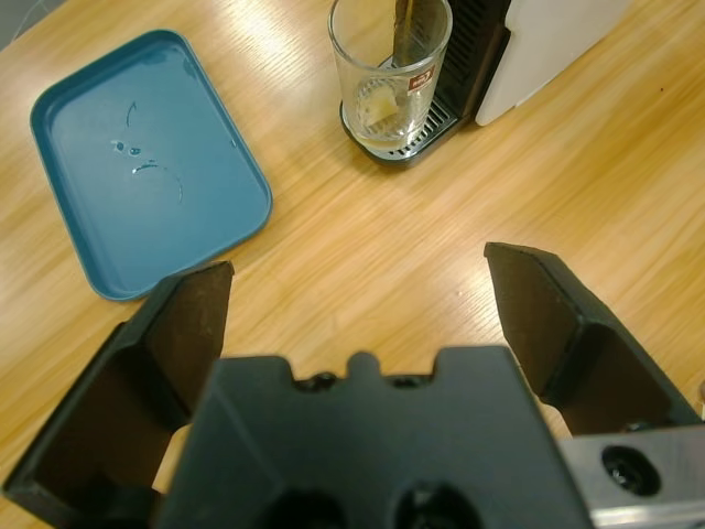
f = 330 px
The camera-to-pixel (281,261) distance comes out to 0.280 m.
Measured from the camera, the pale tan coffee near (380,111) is 0.224 m away.
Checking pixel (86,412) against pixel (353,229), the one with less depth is pixel (86,412).
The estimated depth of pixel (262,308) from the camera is 0.273 m.
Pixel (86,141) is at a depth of 0.305 m.
